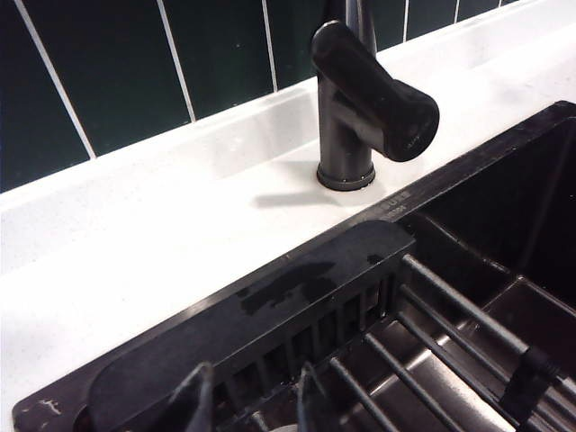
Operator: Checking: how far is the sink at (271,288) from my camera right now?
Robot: The sink at (271,288) lies at roughly 25.1 cm from the camera.
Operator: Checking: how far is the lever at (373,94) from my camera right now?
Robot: The lever at (373,94) lies at roughly 21.8 cm from the camera.
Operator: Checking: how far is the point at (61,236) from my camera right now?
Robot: The point at (61,236) lies at roughly 29.2 cm from the camera.
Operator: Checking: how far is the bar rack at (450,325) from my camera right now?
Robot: The bar rack at (450,325) lies at roughly 26.9 cm from the camera.
